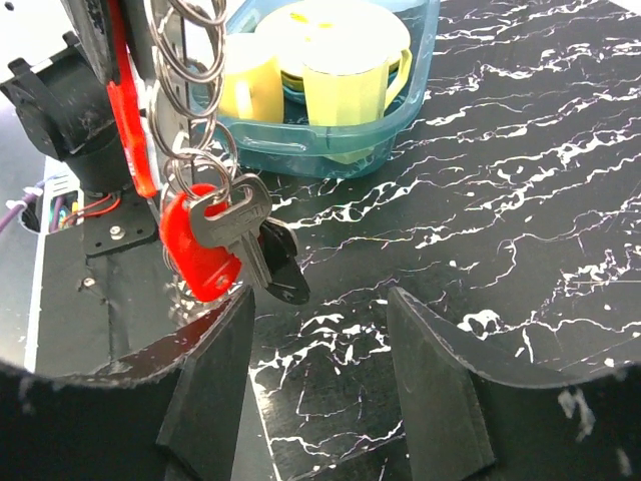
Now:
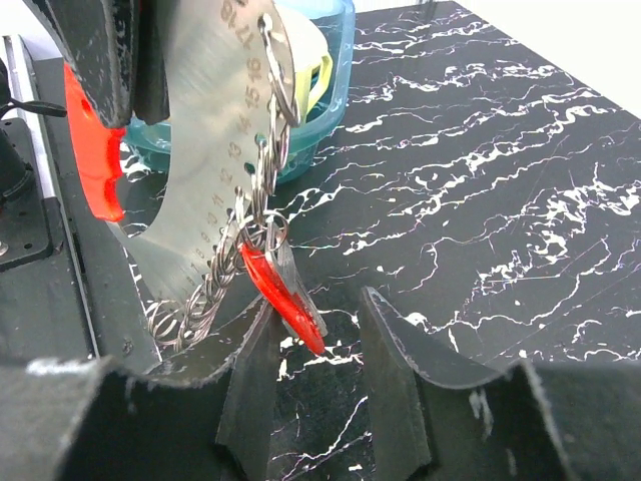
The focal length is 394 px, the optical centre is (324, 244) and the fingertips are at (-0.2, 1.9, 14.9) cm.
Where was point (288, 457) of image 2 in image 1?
[349, 436]
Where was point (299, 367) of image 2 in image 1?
[365, 354]
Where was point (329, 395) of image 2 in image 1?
[391, 383]
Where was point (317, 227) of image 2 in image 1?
[391, 221]
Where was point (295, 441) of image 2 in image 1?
[356, 422]
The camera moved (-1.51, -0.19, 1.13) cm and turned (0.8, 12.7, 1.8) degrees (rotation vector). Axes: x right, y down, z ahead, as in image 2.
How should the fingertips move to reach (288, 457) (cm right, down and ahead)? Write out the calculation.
In image 1: (349, 436)
Lens distortion: small
Without the rotation = (349, 436) rotated by (-0.8, -12.7, -1.8) degrees = (267, 445)
Disparity in x = 267 - 288 = -21 px
Pixels from centre = 267 - 324 = -57 px
Depth = (focal length * move right - pixels from centre * move ahead) / disparity = (394 * (-1.51) - (-57) * 1.13) / (-21) = (-594.94 - (-64.41)) / (-21) = -530.53 / (-21) = 25.3 cm
Right of the camera = (x - centre x) * depth / focal length = (288 - 324) * 25.3 / 394 = -2.3 cm
Down from the camera = (y - centre y) * depth / focal length = (457 - 244) * 25.3 / 394 = 13.7 cm
Offset = (right, down, depth) - fingertips = (-2.3, 13.7, 25.3) - (-0.2, 1.9, 14.9) = (-2.1, 11.8, 10.4) cm
Would the fingertips close on that exact spot? no
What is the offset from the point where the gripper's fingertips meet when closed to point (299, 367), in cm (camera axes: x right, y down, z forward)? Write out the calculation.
In image 1: (365, 354)
Lens distortion: small
Without the rotation = (365, 354) rotated by (-0.8, -12.7, -1.8) degrees = (281, 360)
Disparity in x = 281 - 299 = -18 px
Pixels from centre = 281 - 324 = -43 px
Depth = (focal length * move right - pixels from centre * move ahead) / disparity = (394 * (-1.51) - (-43) * 1.13) / (-18) = (-594.94 - (-48.59)) / (-18) = -546.35 / (-18) = 30.4 cm
Right of the camera = (x - centre x) * depth / focal length = (299 - 324) * 30.4 / 394 = -1.9 cm
Down from the camera = (y - centre y) * depth / focal length = (367 - 244) * 30.4 / 394 = 9.5 cm
Offset = (right, down, depth) - fingertips = (-1.9, 9.5, 30.4) - (-0.2, 1.9, 14.9) = (-1.7, 7.6, 15.5) cm
Would the fingertips close on that exact spot? no
